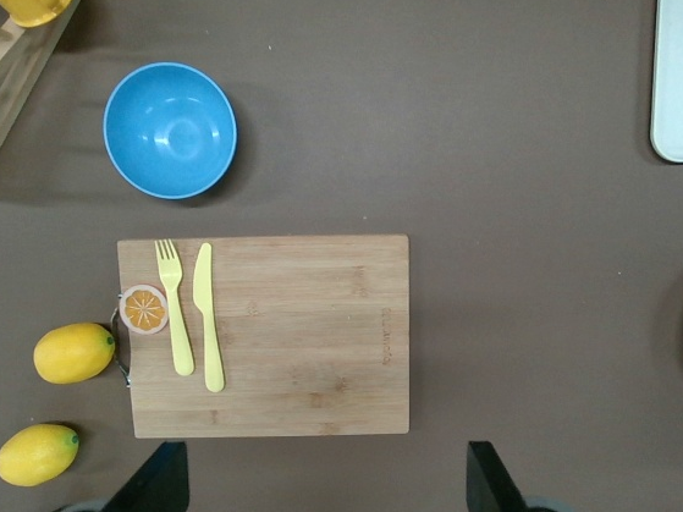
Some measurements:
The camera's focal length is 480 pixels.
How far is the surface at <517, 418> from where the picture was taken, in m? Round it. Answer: About 0.57 m.
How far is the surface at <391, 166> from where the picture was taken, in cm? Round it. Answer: Its depth is about 54 cm.
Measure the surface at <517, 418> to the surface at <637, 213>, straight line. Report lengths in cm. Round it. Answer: Best guess: 28 cm.
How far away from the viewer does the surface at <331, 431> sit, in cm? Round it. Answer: Close to 56 cm.
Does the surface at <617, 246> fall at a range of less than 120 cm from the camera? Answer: yes
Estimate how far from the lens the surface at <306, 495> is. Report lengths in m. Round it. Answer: About 0.58 m.
